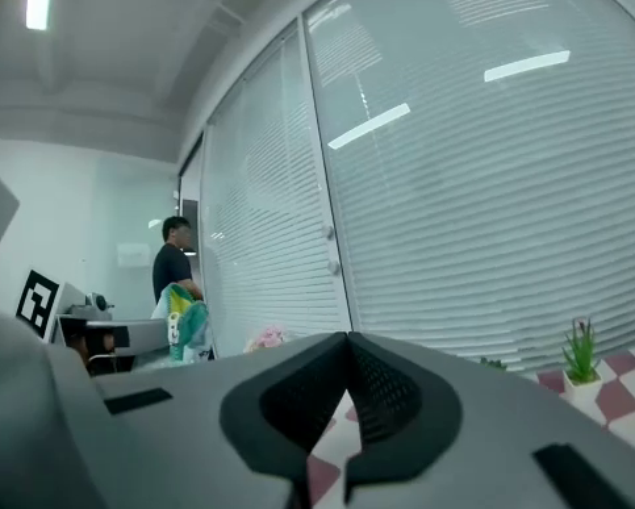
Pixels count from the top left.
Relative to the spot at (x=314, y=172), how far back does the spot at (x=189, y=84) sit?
121.9 centimeters.
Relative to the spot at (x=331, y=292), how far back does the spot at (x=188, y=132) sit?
120.4 centimeters.
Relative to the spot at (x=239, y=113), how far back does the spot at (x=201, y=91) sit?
66.9 centimeters.
